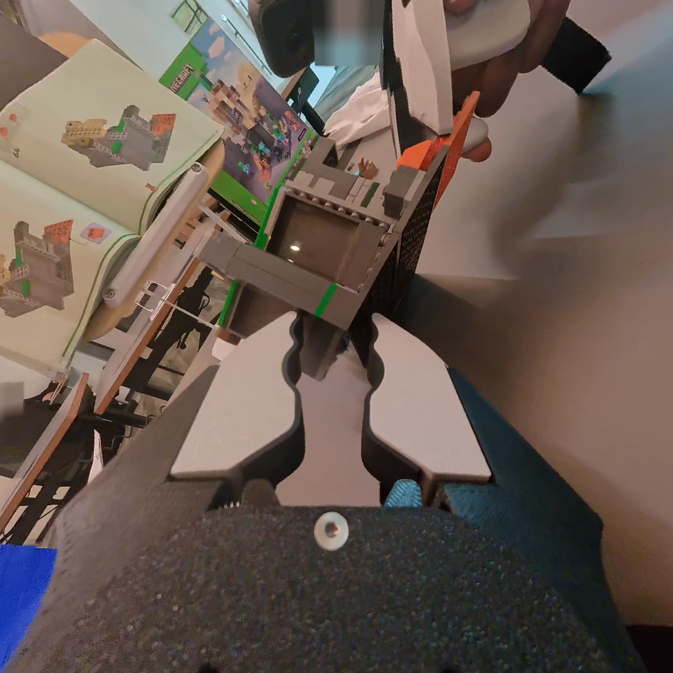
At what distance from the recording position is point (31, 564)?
42.3cm

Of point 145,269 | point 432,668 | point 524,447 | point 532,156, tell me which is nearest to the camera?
point 432,668

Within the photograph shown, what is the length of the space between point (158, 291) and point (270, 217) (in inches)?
64.83

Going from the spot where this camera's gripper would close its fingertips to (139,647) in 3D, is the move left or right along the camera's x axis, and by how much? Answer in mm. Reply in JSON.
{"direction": "left", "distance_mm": 25}

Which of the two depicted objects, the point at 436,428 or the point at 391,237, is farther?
the point at 391,237

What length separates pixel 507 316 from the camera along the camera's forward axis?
17.6 centimetres

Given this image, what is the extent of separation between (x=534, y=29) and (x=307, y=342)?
0.714 feet

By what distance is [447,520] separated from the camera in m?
0.051

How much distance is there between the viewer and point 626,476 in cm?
11.3

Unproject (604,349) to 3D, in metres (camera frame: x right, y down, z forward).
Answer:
(0.130, 0.006, 0.137)

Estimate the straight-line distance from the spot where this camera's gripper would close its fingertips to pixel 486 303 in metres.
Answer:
0.113

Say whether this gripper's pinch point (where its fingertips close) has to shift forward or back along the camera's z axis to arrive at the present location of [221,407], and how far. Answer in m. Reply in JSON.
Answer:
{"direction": "back", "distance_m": 0.067}

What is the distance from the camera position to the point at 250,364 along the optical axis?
0.304ft

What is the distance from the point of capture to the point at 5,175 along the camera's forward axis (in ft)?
1.010

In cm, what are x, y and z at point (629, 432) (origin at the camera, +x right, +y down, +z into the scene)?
(12.3, 4.0, 11.8)

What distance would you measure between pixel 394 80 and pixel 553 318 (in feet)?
0.602

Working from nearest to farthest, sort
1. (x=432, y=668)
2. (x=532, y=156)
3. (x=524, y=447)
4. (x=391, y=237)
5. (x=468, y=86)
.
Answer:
(x=432, y=668)
(x=524, y=447)
(x=391, y=237)
(x=468, y=86)
(x=532, y=156)

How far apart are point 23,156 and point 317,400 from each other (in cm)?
42.7

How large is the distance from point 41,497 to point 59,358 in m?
1.666

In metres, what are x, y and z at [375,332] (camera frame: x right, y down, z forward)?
(0.016, -0.001, 0.112)

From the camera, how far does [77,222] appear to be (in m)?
0.314

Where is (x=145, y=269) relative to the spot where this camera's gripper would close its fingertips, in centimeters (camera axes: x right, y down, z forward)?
(-23.9, -7.5, 21.1)

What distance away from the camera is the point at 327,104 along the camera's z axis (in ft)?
14.068

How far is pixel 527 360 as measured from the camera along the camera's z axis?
15.7 cm

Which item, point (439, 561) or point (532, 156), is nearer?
point (439, 561)

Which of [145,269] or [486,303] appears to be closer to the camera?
[486,303]

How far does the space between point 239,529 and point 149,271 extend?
405 mm
